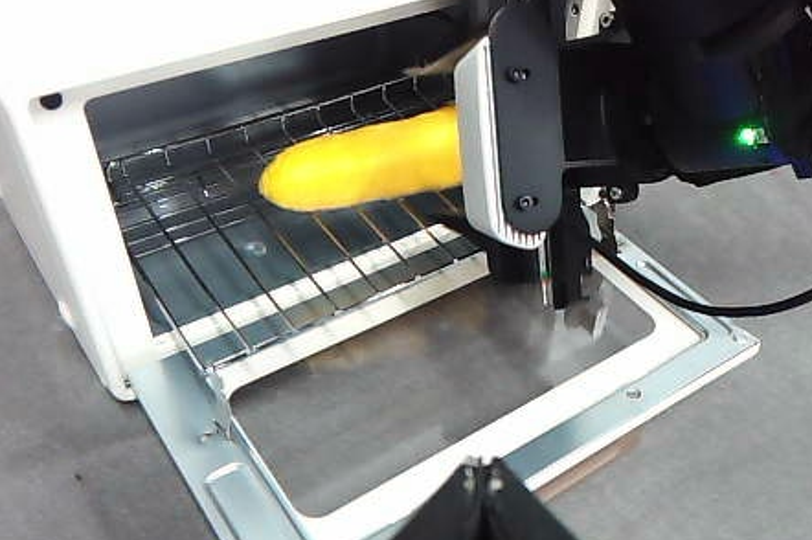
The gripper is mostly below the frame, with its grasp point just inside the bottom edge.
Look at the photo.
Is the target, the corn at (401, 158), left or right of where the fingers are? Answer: Left
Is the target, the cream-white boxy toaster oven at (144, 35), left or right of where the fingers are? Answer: Left
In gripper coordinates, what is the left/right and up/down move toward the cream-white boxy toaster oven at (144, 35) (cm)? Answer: Left by 12.8 centimetres; up by 6.0 centimetres
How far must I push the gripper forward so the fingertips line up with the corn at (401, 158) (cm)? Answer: Roughly 23.0 centimetres
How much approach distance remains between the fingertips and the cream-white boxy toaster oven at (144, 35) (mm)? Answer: Roughly 227 millimetres
